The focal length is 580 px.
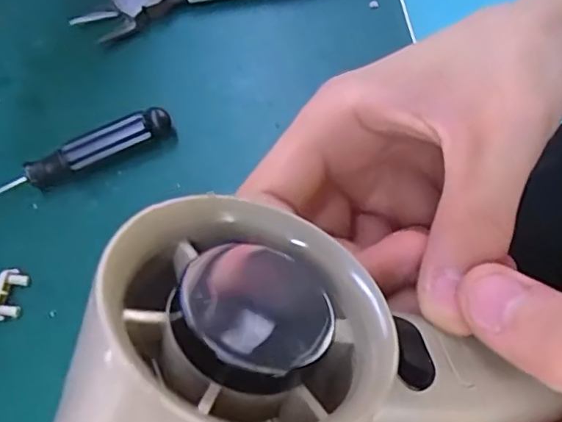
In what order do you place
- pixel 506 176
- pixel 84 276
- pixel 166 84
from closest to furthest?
pixel 506 176
pixel 84 276
pixel 166 84

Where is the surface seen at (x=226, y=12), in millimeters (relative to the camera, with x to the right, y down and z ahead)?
(-25, -96, 281)

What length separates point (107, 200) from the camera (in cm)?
25.3

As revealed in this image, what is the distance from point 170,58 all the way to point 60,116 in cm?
5.4

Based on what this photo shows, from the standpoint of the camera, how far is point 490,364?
0.459 ft

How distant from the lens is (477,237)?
14.2 centimetres

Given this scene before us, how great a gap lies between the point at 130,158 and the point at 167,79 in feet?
0.141

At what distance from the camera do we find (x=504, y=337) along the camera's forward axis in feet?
0.426

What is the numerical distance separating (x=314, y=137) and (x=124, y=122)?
110 mm

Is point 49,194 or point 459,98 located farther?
point 49,194

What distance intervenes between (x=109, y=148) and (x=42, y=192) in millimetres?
34

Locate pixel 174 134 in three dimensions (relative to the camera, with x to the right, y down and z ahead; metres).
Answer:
(-0.045, -0.033, 0.256)

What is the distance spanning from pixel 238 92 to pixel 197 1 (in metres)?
0.056

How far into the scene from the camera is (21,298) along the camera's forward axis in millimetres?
240

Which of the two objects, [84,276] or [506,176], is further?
[84,276]

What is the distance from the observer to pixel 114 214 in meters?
0.250

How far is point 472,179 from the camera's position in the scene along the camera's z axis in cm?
14.6

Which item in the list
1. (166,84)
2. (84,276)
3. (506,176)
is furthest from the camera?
(166,84)

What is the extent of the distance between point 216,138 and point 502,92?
0.131m

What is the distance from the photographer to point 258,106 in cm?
25.2

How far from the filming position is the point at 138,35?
280 millimetres

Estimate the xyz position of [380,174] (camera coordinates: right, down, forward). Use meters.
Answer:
(0.034, -0.012, 0.191)
